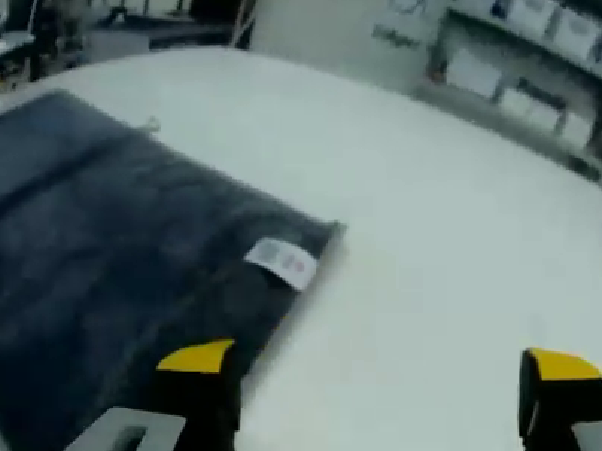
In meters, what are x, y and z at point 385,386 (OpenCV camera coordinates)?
(0.050, 0.108, 0.184)

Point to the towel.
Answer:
(99, 252)

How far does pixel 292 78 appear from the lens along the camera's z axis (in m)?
0.825

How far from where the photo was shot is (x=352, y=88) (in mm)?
846

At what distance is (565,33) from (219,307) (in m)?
2.162

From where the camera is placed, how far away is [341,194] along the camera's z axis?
1.200ft

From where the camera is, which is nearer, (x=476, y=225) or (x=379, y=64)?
(x=476, y=225)

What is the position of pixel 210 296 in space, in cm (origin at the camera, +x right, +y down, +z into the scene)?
(-6.6, 5.1, 21.6)

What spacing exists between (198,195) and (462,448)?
313 mm

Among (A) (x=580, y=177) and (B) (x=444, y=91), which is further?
(B) (x=444, y=91)

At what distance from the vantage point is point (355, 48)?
2410 millimetres

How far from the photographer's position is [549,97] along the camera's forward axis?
70.23 inches

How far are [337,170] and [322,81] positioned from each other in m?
0.575

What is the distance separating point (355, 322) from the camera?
225 millimetres

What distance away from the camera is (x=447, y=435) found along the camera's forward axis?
0.153 metres

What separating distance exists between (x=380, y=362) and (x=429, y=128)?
62.2 centimetres

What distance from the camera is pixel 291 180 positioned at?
0.371 meters

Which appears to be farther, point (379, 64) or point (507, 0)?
point (379, 64)
